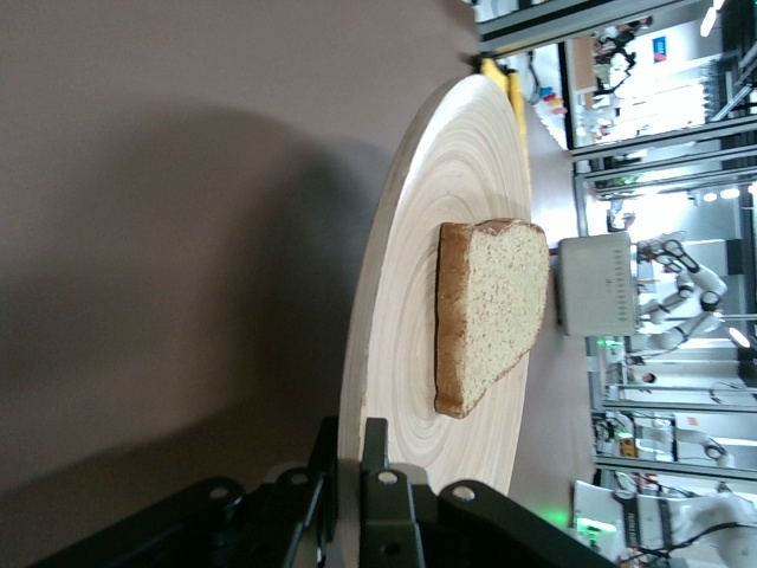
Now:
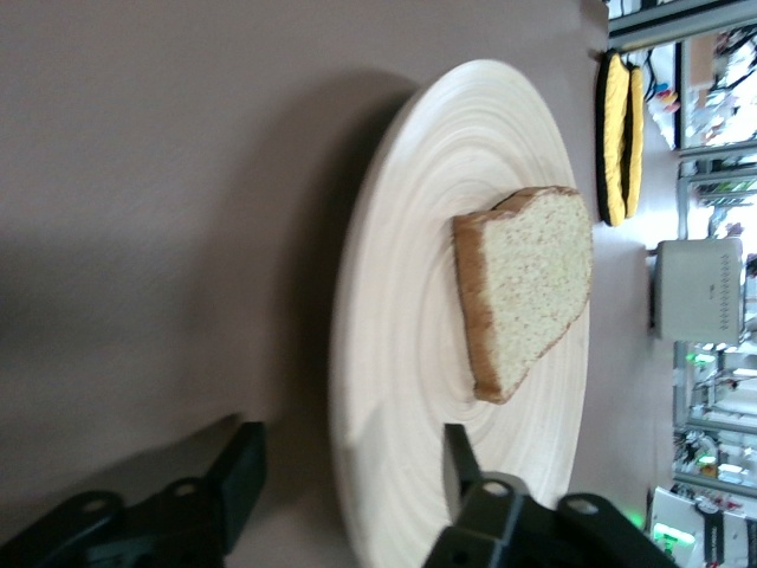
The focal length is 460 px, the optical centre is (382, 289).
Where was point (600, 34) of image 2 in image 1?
[469, 37]
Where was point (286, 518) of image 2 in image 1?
out of view
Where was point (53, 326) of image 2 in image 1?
out of view
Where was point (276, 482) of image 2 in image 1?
out of view
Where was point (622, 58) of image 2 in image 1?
[497, 62]
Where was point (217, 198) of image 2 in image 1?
out of view
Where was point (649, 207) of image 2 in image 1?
[546, 206]
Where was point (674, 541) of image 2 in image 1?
[598, 531]
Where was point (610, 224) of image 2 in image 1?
hidden
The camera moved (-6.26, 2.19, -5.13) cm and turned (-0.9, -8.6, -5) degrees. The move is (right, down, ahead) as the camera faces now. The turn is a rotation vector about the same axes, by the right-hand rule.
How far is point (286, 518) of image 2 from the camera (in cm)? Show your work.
In image 1: out of view, so can't triangulate
Depth by eye ≈ 18.4 cm
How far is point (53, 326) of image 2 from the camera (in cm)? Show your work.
In image 1: out of view, so can't triangulate
Depth by eye ≈ 11.8 cm
